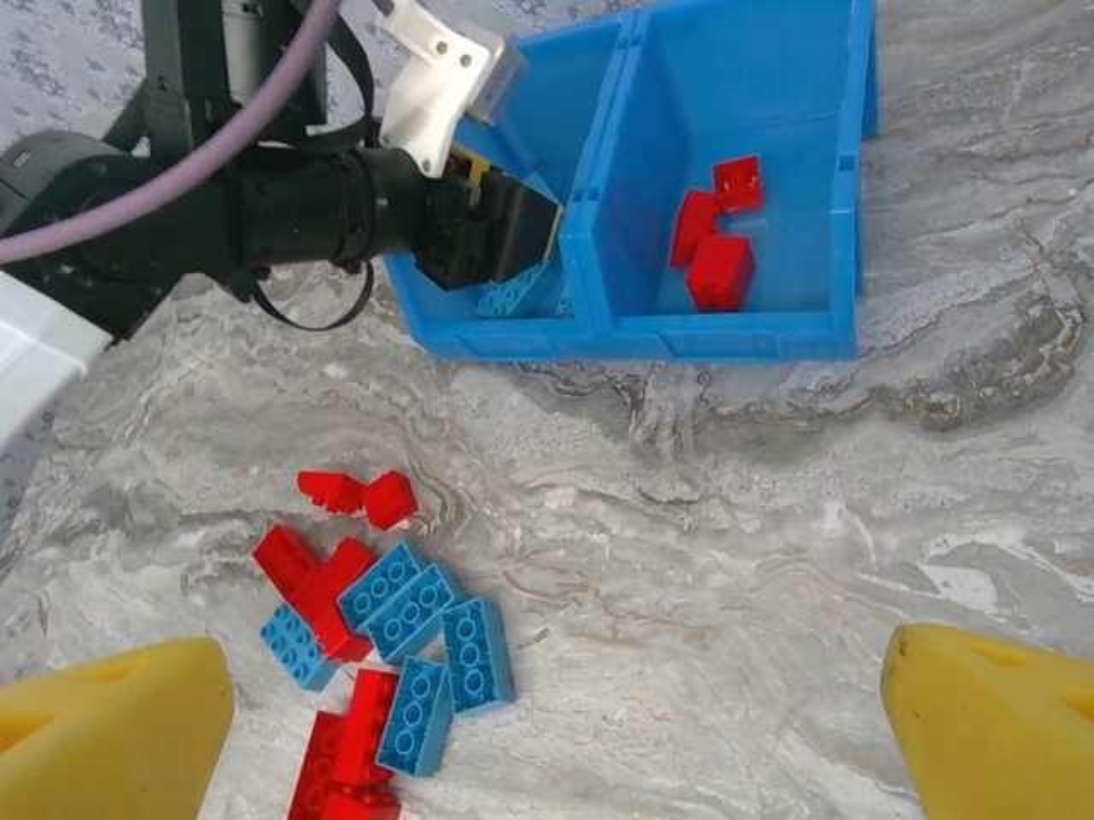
Input: I'd like to know the width of the light blue lego at (x=291, y=639).
Output: approximately 30 mm
Input: how far the light blue lego at (x=291, y=639) from the light blue brick at (x=404, y=562)
Output: approximately 99 mm
Input: Estimate the distance from the camera to the blue bin.
Output: approximately 439 mm
Input: distance camera the light blue brick at (x=404, y=562)
Output: approximately 465 mm
